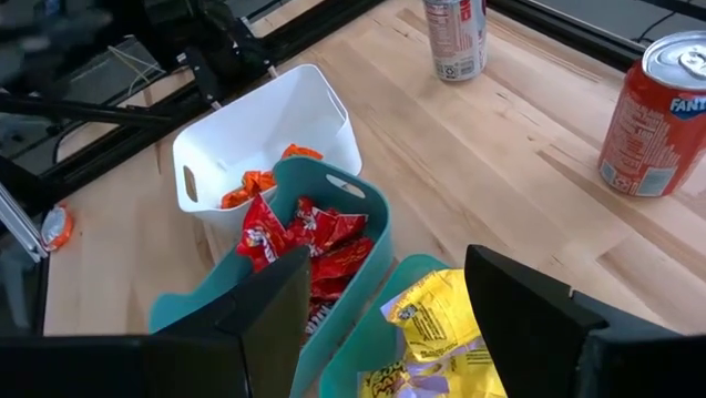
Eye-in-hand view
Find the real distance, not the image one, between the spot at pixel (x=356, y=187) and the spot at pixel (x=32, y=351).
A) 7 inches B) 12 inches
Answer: B
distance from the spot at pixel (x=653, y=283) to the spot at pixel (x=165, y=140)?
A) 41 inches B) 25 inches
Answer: B
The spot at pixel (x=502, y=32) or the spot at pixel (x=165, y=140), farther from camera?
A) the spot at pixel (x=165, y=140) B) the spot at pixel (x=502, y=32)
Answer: A
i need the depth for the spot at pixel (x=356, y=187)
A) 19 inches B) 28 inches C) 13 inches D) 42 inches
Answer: C
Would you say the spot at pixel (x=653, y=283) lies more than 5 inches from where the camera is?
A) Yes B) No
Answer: A
